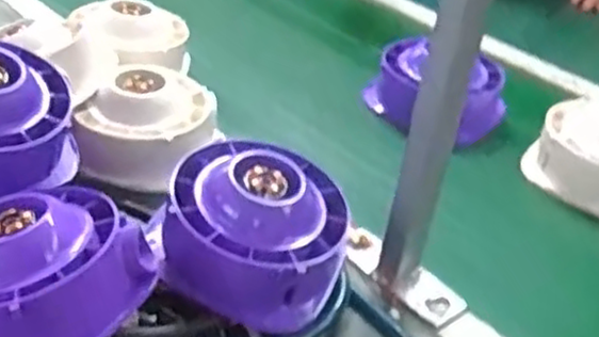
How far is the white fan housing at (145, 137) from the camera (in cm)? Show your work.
Endpoints: (73, 129), (217, 129)
True span ~ 13.3 cm
Apparent span = 217 - 73 = 144 px
Focal length ~ 770 px
Distance from the camera = focal length * true span / apparent span = 770 * 13.3 / 144 = 71.1 cm
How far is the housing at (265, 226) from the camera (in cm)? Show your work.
Endpoints: (257, 140), (257, 333)
True span ~ 13.9 cm
Apparent span = 333 - 140 = 193 px
Distance from the camera = focal length * true span / apparent span = 770 * 13.9 / 193 = 55.5 cm
